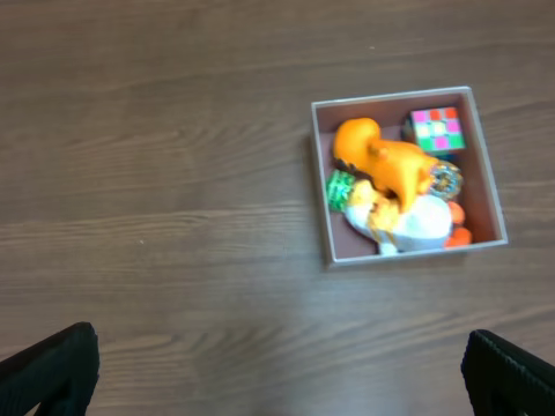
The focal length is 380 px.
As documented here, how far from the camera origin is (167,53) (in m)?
0.576

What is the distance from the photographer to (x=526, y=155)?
1.680 feet

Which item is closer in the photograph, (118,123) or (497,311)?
(497,311)

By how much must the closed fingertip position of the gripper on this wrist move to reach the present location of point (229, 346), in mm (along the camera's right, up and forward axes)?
(-61, -141, 380)

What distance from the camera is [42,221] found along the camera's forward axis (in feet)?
1.721

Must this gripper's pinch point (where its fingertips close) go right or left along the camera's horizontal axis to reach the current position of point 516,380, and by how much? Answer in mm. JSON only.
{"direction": "right", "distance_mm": 47}

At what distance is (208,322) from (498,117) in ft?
1.613

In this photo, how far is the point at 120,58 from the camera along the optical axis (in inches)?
22.77

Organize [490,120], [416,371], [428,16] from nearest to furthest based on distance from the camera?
[416,371] < [490,120] < [428,16]

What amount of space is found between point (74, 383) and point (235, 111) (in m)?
0.497

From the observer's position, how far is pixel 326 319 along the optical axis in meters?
0.476

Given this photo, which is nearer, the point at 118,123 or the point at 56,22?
the point at 118,123

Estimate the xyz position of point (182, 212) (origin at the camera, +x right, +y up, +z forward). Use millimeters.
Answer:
(-130, -5, 517)

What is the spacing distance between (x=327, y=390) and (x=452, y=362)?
15.8cm

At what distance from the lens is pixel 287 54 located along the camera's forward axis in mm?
566

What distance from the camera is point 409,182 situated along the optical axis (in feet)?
1.411

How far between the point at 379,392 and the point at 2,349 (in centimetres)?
48.4

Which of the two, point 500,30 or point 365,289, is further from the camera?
point 500,30

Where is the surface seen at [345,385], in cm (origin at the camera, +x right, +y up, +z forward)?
(8.3, -21.8, 45.8)

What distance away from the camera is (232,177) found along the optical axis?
525 mm

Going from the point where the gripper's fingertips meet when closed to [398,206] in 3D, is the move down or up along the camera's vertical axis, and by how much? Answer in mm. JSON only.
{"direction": "up", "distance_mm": 36}

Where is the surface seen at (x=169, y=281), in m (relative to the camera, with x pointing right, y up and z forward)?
(-0.142, -0.097, 0.497)

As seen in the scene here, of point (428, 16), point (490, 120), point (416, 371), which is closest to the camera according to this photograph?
point (416, 371)

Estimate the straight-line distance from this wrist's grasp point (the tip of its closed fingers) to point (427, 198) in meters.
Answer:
0.387

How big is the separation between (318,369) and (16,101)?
0.585m

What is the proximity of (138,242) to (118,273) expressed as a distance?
1.89 inches

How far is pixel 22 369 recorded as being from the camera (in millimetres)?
70
